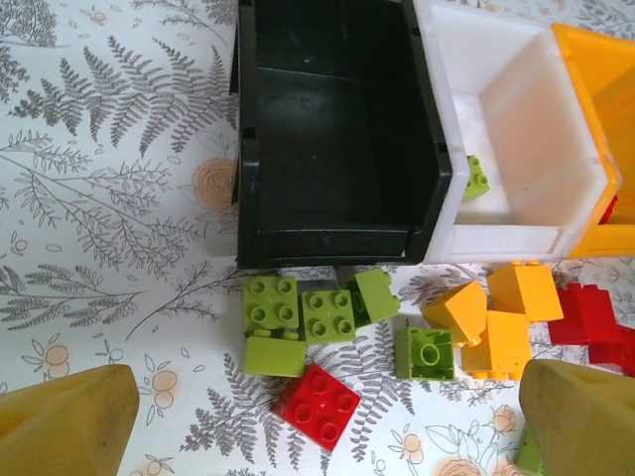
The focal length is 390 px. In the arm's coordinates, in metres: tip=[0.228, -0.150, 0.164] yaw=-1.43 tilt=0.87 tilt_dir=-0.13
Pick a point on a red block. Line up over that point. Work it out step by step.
Red block: at (316, 402)
Going straight down, the gripper lands at: (251, 388)
Gap right in the picture ≈ 0.028 m
Gap up in the picture ≈ -0.007 m
Picture right, in the arm's axes = (cos(yaw), sin(yaw)) = (cos(-1.43), sin(-1.43)) = (0.140, -0.990)
Picture up, in the arm's axes = (-sin(yaw), cos(yaw)) = (0.990, 0.140)
Move = gap right * picture right + gap up * picture up = 0.028 * (0.140, -0.990) + (-0.007) * (0.990, 0.140) = (-0.003, -0.029) m
Goal = tip + move = (0.228, -0.150) + (-0.003, -0.029) = (0.225, -0.179) m
Length of the move = sqrt((-0.003)^2 + (-0.029)^2) = 0.029 m
Already lined up (within 0.02 m)? 0.029 >= 0.02, so no
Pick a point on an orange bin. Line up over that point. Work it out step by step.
Orange bin: at (598, 59)
Going straight down, the gripper lands at: (251, 388)
Gap right in the picture ≈ 0.273 m
Gap up in the picture ≈ 0.259 m
Picture right, in the arm's axes = (cos(yaw), sin(yaw)) = (cos(-1.43), sin(-1.43)) = (0.140, -0.990)
Picture up, in the arm's axes = (-sin(yaw), cos(yaw)) = (0.990, 0.140)
Move = gap right * picture right + gap up * picture up = 0.273 * (0.140, -0.990) + 0.259 * (0.990, 0.140) = (0.295, -0.234) m
Goal = tip + move = (0.228, -0.150) + (0.295, -0.234) = (0.523, -0.384) m
Length of the move = sqrt(0.295^2 + (-0.234)^2) = 0.377 m
Already lined up (within 0.02 m)? 0.377 >= 0.02, so no
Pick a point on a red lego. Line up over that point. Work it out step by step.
Red lego: at (616, 356)
Going straight down, the gripper lands at: (251, 388)
Gap right in the picture ≈ 0.266 m
Gap up in the picture ≈ 0.019 m
Picture right, in the arm's axes = (cos(yaw), sin(yaw)) = (cos(-1.43), sin(-1.43)) = (0.140, -0.990)
Picture up, in the arm's axes = (-sin(yaw), cos(yaw)) = (0.990, 0.140)
Move = gap right * picture right + gap up * picture up = 0.266 * (0.140, -0.990) + 0.019 * (0.990, 0.140) = (0.056, -0.261) m
Goal = tip + move = (0.228, -0.150) + (0.056, -0.261) = (0.284, -0.411) m
Length of the move = sqrt(0.056^2 + (-0.261)^2) = 0.267 m
Already lined up (within 0.02 m)? 0.267 >= 0.02, so no
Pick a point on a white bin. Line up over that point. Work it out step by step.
White bin: at (510, 111)
Going straight down, the gripper lands at: (251, 388)
Gap right in the picture ≈ 0.201 m
Gap up in the picture ≈ 0.216 m
Picture right, in the arm's axes = (cos(yaw), sin(yaw)) = (cos(-1.43), sin(-1.43)) = (0.140, -0.990)
Picture up, in the arm's axes = (-sin(yaw), cos(yaw)) = (0.990, 0.140)
Move = gap right * picture right + gap up * picture up = 0.201 * (0.140, -0.990) + 0.216 * (0.990, 0.140) = (0.242, -0.169) m
Goal = tip + move = (0.228, -0.150) + (0.242, -0.169) = (0.470, -0.319) m
Length of the move = sqrt(0.242^2 + (-0.169)^2) = 0.295 m
Already lined up (within 0.02 m)? 0.295 >= 0.02, so no
